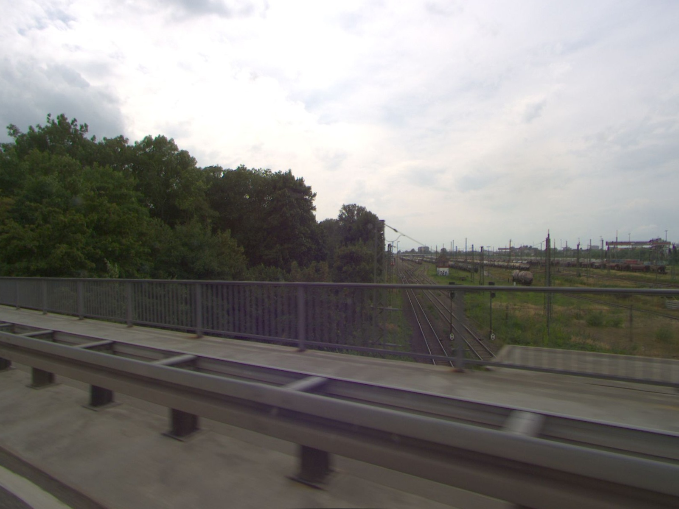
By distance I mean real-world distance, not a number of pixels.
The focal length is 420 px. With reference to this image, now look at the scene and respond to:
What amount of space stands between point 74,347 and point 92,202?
1032 inches

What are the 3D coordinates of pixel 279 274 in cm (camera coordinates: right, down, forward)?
(-721, 237, 5015)

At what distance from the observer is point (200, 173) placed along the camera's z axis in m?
54.6

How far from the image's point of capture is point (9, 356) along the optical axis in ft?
15.1

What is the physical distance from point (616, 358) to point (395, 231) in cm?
2842

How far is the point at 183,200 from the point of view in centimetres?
5305

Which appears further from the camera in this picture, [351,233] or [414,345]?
[351,233]

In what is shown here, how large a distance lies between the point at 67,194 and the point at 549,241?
180 ft

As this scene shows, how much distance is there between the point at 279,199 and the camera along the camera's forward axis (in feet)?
185

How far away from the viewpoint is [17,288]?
13154mm

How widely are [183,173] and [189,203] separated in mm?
3641

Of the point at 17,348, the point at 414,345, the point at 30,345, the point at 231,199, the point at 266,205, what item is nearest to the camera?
the point at 30,345

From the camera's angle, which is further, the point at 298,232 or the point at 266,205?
the point at 266,205

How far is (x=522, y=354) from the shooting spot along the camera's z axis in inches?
1523

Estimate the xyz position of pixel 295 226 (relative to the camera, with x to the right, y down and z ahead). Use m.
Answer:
(-6.00, -3.58, 56.38)

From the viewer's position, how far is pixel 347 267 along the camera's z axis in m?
39.7

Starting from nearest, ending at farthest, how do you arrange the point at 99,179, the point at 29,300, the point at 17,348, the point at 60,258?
1. the point at 17,348
2. the point at 29,300
3. the point at 60,258
4. the point at 99,179

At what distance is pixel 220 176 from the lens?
2355 inches

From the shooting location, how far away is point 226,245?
134ft

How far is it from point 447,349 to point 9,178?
39.7 metres

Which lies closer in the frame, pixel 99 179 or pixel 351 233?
pixel 99 179

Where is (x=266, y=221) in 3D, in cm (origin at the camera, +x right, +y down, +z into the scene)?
(-1050, -456, 5981)

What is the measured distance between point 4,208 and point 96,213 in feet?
16.7
